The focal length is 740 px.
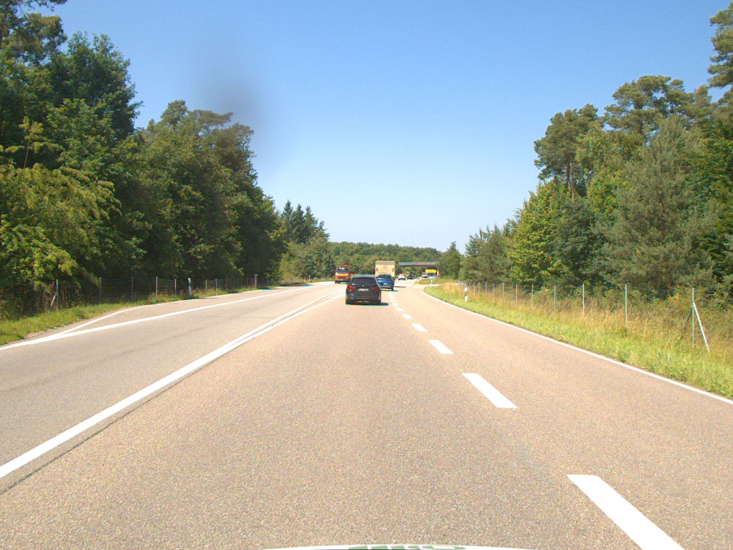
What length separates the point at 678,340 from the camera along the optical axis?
1767cm

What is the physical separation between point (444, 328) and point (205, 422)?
47.9 ft

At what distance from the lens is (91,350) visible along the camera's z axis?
13766 mm

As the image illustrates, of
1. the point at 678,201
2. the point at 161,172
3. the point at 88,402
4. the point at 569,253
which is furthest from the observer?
the point at 161,172

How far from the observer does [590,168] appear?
56.8 metres

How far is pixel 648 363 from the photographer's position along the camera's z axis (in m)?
13.6

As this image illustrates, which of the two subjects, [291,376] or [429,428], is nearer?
[429,428]

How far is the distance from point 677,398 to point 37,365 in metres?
9.48

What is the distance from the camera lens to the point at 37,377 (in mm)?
10356

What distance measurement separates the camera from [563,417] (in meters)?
8.12

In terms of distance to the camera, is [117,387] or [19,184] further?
[19,184]

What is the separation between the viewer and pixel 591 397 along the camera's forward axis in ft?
32.0

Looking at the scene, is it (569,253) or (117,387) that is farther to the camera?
(569,253)

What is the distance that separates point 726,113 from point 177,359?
150 feet

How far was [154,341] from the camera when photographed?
1590 centimetres

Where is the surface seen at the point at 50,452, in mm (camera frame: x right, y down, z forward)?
(-2668, 1425, 6262)

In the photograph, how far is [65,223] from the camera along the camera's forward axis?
31.7 meters

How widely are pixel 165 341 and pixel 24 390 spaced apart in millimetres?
6770

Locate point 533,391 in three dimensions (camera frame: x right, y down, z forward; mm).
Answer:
(2228, 1484, 9864)

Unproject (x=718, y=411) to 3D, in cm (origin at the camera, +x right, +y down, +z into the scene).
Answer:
(420, 156, 884)

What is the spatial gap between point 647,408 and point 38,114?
36423 millimetres

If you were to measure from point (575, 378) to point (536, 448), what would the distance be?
16.7ft

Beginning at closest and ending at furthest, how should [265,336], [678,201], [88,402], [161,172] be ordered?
[88,402] < [265,336] < [678,201] < [161,172]
